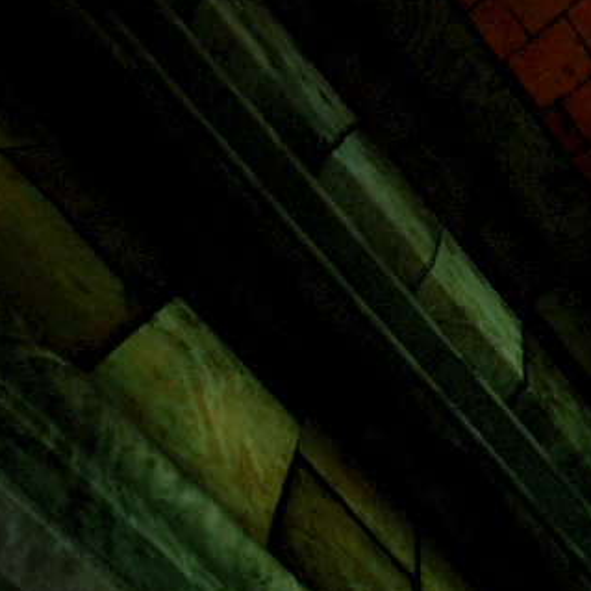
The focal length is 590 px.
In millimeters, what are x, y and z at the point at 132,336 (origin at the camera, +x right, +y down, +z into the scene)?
(-286, 78, 1032)

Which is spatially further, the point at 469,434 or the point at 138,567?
the point at 469,434

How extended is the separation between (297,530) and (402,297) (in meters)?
0.63

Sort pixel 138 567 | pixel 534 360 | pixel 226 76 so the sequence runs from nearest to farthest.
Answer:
pixel 138 567 → pixel 226 76 → pixel 534 360

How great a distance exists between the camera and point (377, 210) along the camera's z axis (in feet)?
4.58

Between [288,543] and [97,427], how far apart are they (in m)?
0.42

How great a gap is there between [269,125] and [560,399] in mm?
1034

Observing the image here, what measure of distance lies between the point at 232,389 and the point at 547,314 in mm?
2114

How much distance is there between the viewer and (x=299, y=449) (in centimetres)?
123

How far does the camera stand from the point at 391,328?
1.42m

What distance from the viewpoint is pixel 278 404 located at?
1.29m

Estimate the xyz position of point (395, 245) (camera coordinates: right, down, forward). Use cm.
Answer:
(23, -10, 141)

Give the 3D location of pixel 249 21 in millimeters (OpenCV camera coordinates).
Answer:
(-107, -606, 1451)

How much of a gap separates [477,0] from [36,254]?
21.4 ft

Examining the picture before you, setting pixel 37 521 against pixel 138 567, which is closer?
pixel 37 521

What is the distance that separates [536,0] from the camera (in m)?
6.01

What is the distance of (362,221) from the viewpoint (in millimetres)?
1402

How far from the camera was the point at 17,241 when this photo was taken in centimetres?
96

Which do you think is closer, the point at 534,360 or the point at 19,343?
the point at 19,343

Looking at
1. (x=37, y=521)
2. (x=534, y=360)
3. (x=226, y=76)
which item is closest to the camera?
(x=37, y=521)

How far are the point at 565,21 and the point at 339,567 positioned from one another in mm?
6201

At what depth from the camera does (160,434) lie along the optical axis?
90 centimetres

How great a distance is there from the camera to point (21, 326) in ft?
2.39
